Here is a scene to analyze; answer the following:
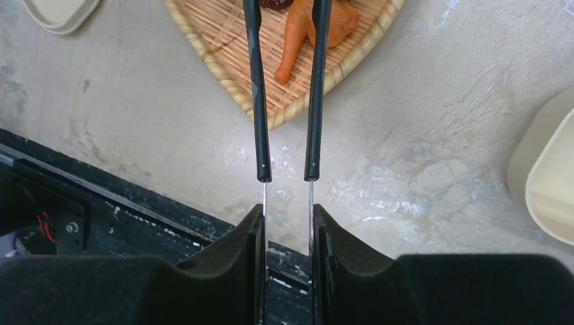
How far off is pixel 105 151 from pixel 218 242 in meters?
0.309

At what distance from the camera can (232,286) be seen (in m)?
0.063

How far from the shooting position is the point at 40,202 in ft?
1.209

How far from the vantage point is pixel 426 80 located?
8.61 inches

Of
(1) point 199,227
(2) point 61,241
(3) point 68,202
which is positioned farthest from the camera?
(2) point 61,241

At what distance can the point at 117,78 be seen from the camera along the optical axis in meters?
0.301

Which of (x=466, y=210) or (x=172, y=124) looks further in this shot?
(x=172, y=124)

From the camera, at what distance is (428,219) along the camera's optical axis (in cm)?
24.4

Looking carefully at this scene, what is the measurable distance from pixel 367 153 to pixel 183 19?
17.9 cm

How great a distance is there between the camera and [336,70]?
20.8cm

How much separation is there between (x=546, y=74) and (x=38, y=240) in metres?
0.569

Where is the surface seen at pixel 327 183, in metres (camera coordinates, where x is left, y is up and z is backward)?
(-0.032, -0.015, -0.263)

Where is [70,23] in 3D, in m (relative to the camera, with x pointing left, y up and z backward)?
(0.220, 0.142, -0.287)

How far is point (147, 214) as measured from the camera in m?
0.339

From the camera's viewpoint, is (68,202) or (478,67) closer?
(478,67)

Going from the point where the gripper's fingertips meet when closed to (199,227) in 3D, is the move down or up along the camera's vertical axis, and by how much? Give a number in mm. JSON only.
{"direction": "down", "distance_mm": 41}

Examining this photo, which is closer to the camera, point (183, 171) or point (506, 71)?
point (506, 71)

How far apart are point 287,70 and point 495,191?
0.184m

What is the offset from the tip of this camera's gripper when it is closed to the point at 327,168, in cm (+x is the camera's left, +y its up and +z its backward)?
(-3.3, 2.4, -11.1)

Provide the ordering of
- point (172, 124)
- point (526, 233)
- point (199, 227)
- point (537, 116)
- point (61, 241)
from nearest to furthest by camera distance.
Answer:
point (537, 116)
point (526, 233)
point (172, 124)
point (199, 227)
point (61, 241)

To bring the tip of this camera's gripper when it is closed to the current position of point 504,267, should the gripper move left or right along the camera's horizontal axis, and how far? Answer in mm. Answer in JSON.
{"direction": "right", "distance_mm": 27}

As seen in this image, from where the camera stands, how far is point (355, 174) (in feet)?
0.830

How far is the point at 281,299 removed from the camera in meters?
0.306

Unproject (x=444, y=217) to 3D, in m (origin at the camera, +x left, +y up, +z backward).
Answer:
(-0.125, -0.041, -0.240)

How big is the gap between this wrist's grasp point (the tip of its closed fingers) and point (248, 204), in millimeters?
151

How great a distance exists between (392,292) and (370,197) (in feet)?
0.721

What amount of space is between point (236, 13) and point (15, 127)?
341mm
